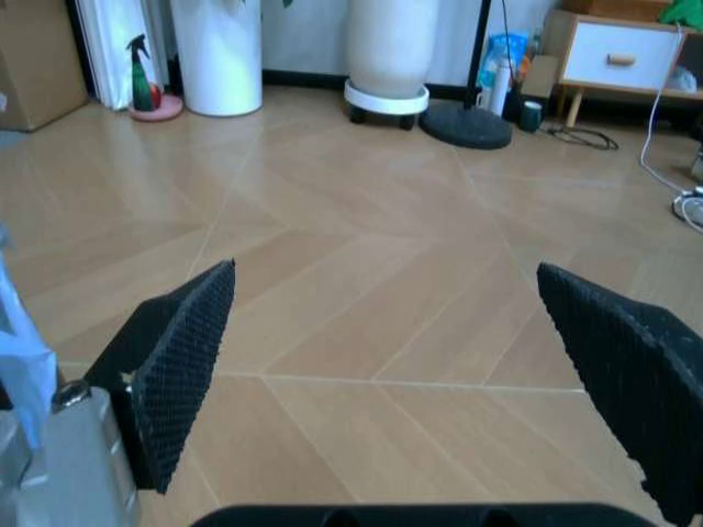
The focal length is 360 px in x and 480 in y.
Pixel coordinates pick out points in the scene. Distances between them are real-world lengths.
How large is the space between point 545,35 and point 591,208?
1.00 metres

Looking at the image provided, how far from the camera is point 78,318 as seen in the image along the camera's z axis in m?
0.69

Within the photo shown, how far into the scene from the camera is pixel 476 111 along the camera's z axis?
167.5cm

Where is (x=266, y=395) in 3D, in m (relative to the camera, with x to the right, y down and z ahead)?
(-0.145, 0.168, 0.609)

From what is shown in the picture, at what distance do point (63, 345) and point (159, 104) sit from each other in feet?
3.74

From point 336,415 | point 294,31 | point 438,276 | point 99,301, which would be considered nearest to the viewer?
point 336,415

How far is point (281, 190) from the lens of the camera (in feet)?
3.68

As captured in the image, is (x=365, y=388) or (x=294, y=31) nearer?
(x=365, y=388)

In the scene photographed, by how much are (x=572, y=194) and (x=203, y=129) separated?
4.700 ft

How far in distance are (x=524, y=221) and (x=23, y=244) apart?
1362 millimetres

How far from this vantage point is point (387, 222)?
1.04 m

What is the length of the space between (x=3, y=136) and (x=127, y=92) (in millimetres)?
431

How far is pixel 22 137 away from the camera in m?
1.25

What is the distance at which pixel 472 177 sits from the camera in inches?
51.31

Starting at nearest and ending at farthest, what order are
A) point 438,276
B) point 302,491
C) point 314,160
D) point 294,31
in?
point 302,491, point 438,276, point 314,160, point 294,31

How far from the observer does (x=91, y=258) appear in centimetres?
82.2

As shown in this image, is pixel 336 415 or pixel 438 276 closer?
pixel 336 415

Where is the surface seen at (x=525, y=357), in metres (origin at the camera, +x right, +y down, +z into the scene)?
(0.357, 0.140, 0.717)

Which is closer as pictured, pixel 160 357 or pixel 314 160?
pixel 160 357

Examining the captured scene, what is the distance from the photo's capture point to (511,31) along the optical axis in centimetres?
189.9

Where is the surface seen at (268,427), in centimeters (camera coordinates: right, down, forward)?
(-13.2, 19.6, 57.0)

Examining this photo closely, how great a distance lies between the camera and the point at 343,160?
1.32 m

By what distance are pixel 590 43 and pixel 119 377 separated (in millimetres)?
2098
